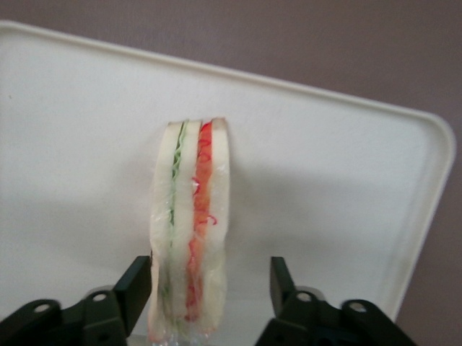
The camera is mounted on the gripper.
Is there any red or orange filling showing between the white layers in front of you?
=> Yes, there is a red-orange filling between the white layers.
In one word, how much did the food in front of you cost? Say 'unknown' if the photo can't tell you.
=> Unknown
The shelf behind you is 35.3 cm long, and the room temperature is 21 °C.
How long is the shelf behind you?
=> The shelf behind me is 35.3 cm long.
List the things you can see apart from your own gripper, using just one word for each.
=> Sandwich, tray, surface
From the fingertips, how far forward (along the gripper axis) is the tray @ <86, 143>?
=> Roughly 71 millimetres
What's the planar correction from the current tool axis to the tray @ <86, 143>?
=> 104 millimetres to the left, 68 millimetres up
